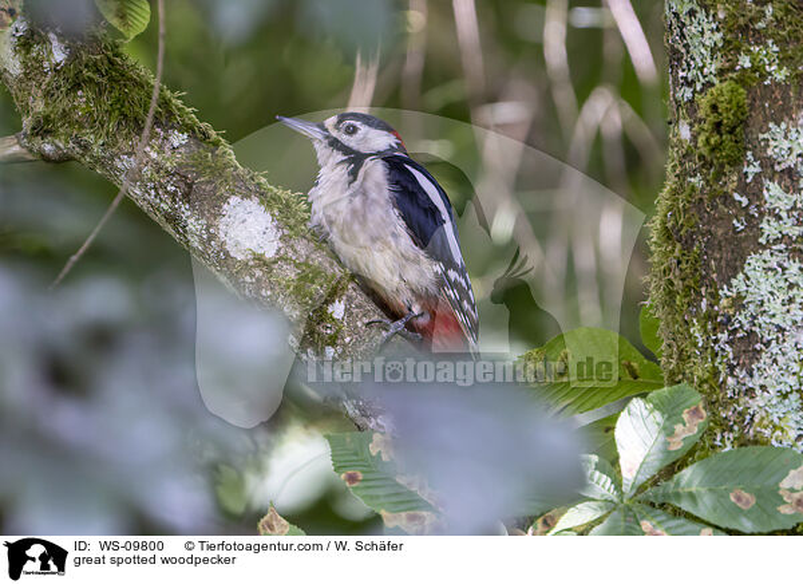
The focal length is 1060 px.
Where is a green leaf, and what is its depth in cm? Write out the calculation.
Location: (590, 370)
Opposite edges: (529, 366), (660, 370)
Apparent span = √((660 - 529)² + (370 - 366)²) = 131 px
Actual span ≈ 7.7 cm
Depth = focal length · actual span / apparent span = 1060 · 7.7 / 131 = 62.3 cm
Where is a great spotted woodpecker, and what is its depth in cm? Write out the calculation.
Location: (392, 228)
Opposite edges: (328, 121), (462, 348)
Apparent span = √((462 - 328)² + (348 - 121)²) = 264 px
Actual span ≈ 18.9 cm
Depth = focal length · actual span / apparent span = 1060 · 18.9 / 264 = 75.9 cm
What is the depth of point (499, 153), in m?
0.79
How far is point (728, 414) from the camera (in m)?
0.56
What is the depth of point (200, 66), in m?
0.78
